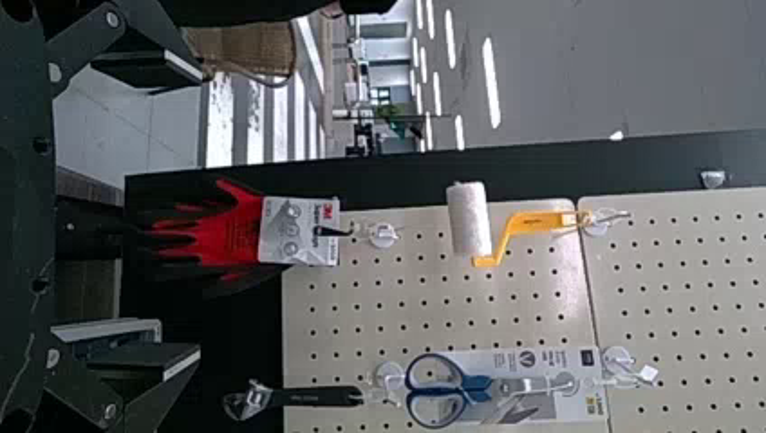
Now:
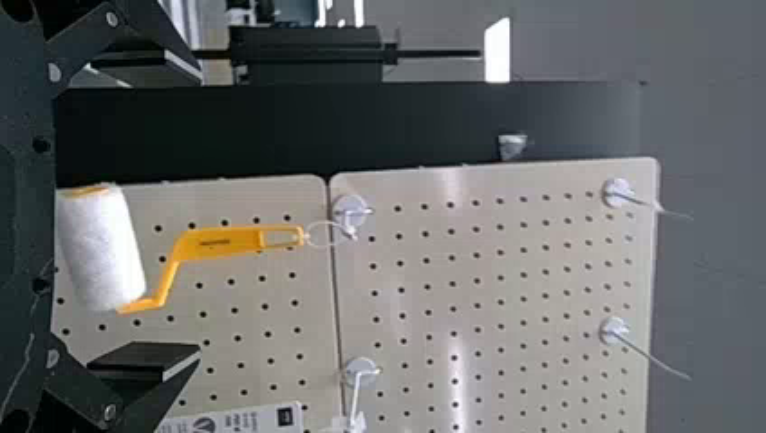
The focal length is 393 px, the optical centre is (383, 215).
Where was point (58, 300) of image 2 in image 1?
[397, 281]
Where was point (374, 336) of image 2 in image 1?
[624, 328]
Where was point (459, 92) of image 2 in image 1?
[662, 143]
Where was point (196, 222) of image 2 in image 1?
hidden
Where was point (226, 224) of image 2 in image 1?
hidden
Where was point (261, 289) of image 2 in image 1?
[532, 281]
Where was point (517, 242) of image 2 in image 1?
[743, 253]
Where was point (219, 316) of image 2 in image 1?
[503, 300]
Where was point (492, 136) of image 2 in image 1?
[695, 173]
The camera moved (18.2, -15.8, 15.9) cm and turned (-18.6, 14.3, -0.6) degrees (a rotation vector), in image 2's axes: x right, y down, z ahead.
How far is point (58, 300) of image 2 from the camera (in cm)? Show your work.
In image 1: (397, 281)
Lens distortion: small
With the camera's turn undone = (397, 281) rotated by (18.6, -14.3, 0.6) degrees = (297, 151)
Parallax in x = 297 - 58 = 239 px
Pixels from centre = 297 - 383 = -86 px
Depth = (focal length * move right - pixels from centre * move ahead) / parallax = (393 * 18.2 - (-86) * 15.9) / 239 = (7152.6 - (-1367.4)) / 239 = 8520 / 239 = 35.6 cm
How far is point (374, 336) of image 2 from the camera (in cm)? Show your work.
In image 1: (624, 328)
Lens distortion: small
With the camera's turn undone = (624, 328) rotated by (18.6, -14.3, 0.6) degrees = (498, 194)
Parallax in y = 194 - 336 = -142 px
Pixels from centre = 194 - 215 = -21 px
Depth = (focal length * move down - pixels from centre * move ahead) / parallax = (393 * (-15.8) - (-21) * 15.9) / (-142) = (-6209.4 - (-333.9)) / (-142) = -5875.5 / (-142) = 41.4 cm
